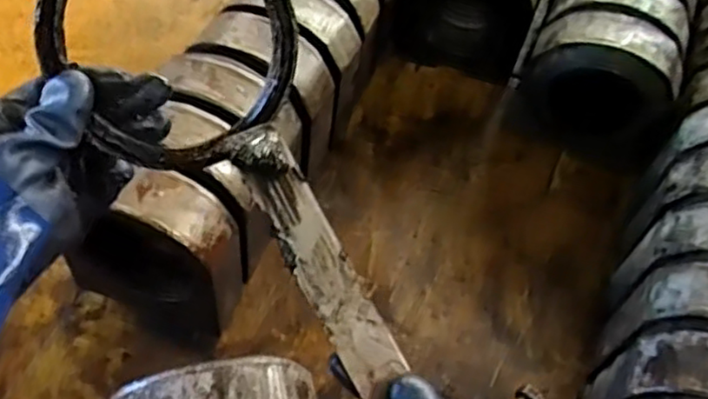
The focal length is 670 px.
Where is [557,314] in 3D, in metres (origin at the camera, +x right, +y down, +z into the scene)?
(0.310, 0.176, 1.033)

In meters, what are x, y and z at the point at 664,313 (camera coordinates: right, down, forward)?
(0.370, 0.136, 0.811)

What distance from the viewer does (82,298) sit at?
949 mm

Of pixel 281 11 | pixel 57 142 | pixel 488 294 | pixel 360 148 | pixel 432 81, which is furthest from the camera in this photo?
pixel 432 81

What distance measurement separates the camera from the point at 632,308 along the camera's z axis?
891mm

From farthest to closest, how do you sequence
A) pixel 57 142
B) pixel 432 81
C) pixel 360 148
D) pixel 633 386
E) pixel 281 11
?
pixel 432 81 > pixel 360 148 > pixel 633 386 > pixel 281 11 > pixel 57 142

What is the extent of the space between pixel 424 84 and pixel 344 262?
36.89 inches

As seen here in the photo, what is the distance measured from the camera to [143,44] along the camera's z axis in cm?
129.3

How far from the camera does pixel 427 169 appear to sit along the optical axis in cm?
118.4

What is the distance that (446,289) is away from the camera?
40.52 inches

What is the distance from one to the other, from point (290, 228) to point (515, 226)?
77.3cm

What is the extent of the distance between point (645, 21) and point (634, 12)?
22mm

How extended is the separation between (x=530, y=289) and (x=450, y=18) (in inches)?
21.62

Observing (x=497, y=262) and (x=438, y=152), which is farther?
(x=438, y=152)

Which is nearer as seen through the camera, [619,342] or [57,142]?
[57,142]

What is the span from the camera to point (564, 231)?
3.745ft

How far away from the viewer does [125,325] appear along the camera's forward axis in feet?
3.050

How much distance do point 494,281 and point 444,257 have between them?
85mm

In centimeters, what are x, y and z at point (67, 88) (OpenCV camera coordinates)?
(-17.1, -6.6, 39.6)

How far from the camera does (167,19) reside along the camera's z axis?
136.8 centimetres

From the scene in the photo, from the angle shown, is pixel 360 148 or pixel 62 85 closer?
pixel 62 85

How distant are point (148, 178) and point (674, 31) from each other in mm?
855

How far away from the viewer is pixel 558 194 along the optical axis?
3.879 ft
